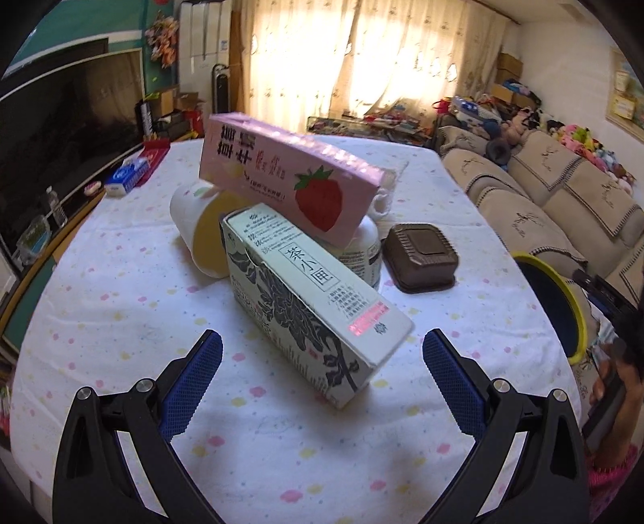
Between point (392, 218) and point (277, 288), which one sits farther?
point (392, 218)

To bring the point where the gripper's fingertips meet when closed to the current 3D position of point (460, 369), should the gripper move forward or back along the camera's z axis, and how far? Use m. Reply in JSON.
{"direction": "back", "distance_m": 0.056}

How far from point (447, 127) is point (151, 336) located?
242.4 cm

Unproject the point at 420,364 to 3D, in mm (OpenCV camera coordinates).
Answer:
(73, 71, 159)

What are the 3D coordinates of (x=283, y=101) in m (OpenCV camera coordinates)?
(-0.408, -1.833, 2.310)

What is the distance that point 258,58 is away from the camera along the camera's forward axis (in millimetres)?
1936

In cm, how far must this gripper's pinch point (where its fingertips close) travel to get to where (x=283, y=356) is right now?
4.4

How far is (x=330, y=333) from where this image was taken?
0.097 m

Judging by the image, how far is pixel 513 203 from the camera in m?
1.010

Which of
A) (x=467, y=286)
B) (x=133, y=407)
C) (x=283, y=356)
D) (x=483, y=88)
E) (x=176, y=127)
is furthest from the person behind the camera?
(x=483, y=88)

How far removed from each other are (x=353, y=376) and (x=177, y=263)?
0.188 meters

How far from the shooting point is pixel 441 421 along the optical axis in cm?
12.7

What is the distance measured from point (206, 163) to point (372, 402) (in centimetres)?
19.5

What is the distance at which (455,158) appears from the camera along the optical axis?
5.274 ft

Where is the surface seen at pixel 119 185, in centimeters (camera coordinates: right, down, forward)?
(-30.9, -12.4, 27.3)

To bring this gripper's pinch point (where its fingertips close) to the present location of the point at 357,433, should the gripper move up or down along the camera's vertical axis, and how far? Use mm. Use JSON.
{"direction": "down", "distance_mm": 66}

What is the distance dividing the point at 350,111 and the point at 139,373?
9.553ft

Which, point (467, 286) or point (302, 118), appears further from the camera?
point (302, 118)

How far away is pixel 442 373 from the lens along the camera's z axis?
0.086 m

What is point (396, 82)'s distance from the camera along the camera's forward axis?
2038 millimetres

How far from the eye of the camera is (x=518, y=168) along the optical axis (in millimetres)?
1432

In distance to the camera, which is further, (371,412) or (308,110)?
(308,110)

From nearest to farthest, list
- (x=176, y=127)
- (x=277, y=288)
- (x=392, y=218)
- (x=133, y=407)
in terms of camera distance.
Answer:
1. (x=133, y=407)
2. (x=277, y=288)
3. (x=392, y=218)
4. (x=176, y=127)

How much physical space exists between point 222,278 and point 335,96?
2807 millimetres

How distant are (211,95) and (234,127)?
8.086 feet

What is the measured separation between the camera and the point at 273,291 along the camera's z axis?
120 mm

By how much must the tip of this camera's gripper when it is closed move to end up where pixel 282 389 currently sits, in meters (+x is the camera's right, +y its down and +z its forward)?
(-0.023, 0.043, 0.010)
